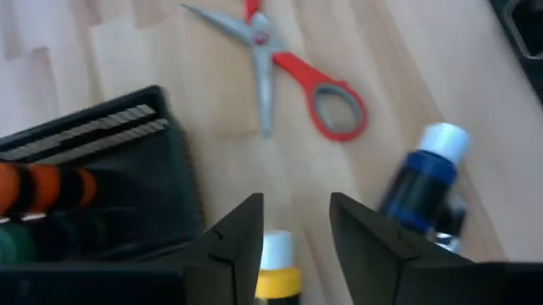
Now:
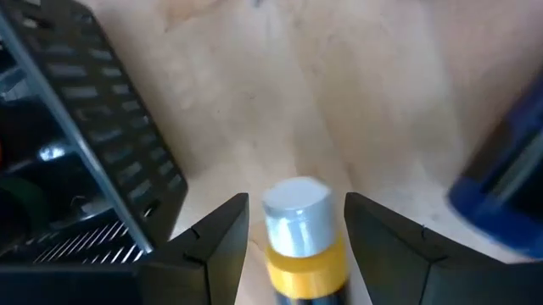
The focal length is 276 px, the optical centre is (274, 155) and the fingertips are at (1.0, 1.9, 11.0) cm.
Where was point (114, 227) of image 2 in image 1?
[155, 251]
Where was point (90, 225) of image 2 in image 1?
[132, 253]
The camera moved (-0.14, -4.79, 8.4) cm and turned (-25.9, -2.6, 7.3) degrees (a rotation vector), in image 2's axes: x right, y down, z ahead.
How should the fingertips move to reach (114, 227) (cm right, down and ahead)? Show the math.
Match in image 1: (155, 251)
Lens distortion: small
Corrected for the turn = (155, 251) rotated by (25.9, 2.6, -7.3) degrees = (181, 135)
Disparity in y = 135 - 227 = -92 px
Pixels from centre = 135 - 155 = -20 px
Depth = (focal length * move down - pixels from centre * move ahead) / disparity = (276 * (-4.79) - (-20) * 8.4) / (-92) = (-1322.04 - (-168)) / (-92) = -1154.04 / (-92) = 12.5 cm
Right of the camera = (x - centre x) * depth / focal length = (114 - 274) * 12.5 / 276 = -7.2 cm
Down from the camera = (y - centre y) * depth / focal length = (227 - 155) * 12.5 / 276 = 3.3 cm
From the fingertips = (right, down, depth) - fingertips = (-7.2, 3.3, 12.5) - (1.0, 1.9, 11.0) = (-8.2, 1.4, 1.5) cm
Between the fingers? no
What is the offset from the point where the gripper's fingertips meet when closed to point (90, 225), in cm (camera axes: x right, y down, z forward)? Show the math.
Match in image 1: (132, 253)
Lens distortion: small
Corrected for the turn = (132, 253) rotated by (25.9, 2.6, -7.3) degrees = (161, 139)
Disparity in y = 139 - 225 = -86 px
Pixels from centre = 139 - 155 = -16 px
Depth = (focal length * move down - pixels from centre * move ahead) / disparity = (276 * (-4.79) - (-16) * 8.4) / (-86) = (-1322.04 - (-134.4)) / (-86) = -1187.64 / (-86) = 13.8 cm
Right of the camera = (x - centre x) * depth / focal length = (90 - 274) * 13.8 / 276 = -9.2 cm
Down from the camera = (y - centre y) * depth / focal length = (225 - 155) * 13.8 / 276 = 3.5 cm
From the fingertips = (right, down, depth) - fingertips = (-9.2, 3.5, 13.8) - (1.0, 1.9, 11.0) = (-10.2, 1.6, 2.8) cm
Between the fingers? no
